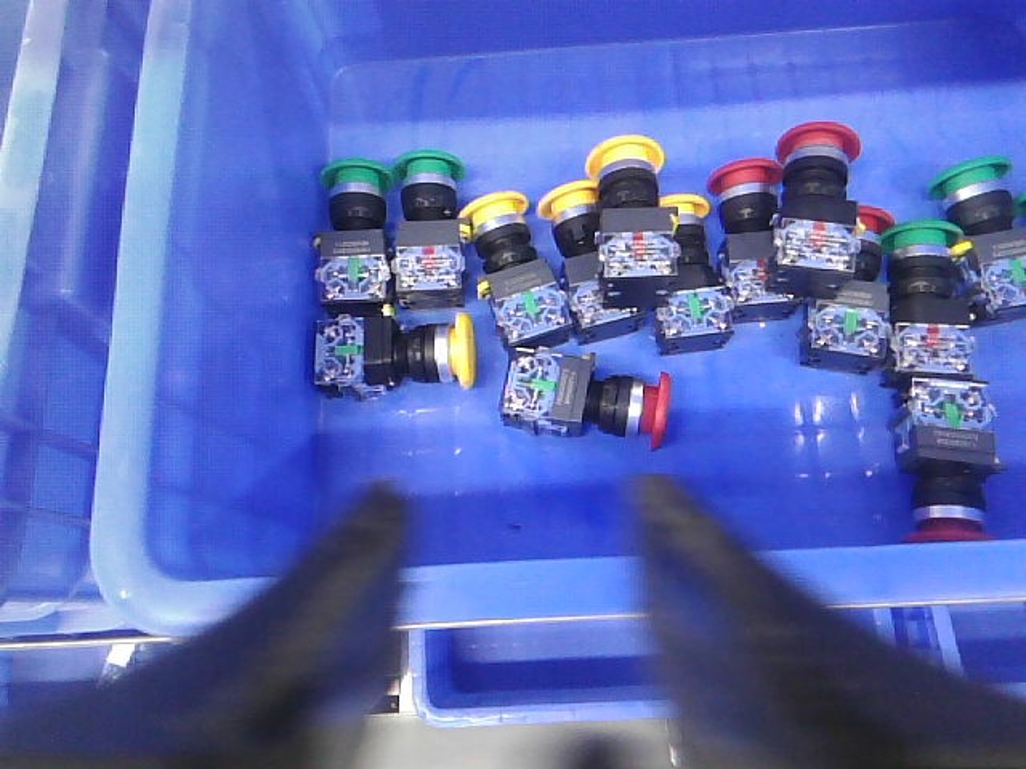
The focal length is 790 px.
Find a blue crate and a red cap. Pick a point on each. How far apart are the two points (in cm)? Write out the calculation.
Blue crate: at (230, 463), depth ≈ 28.4 cm
Red cap: at (754, 169), depth ≈ 39.5 cm
Offset in the image plane ≈ 25.7 cm
Depth offset = 39.5 − 28.4 = 11.1 cm
Total distance = √(offset in the image plane² + depth offset²) = √(25.7² + 11.1²) = 28.0 cm
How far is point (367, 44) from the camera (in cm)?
44.2
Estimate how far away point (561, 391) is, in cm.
36.4
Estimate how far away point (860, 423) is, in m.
0.380
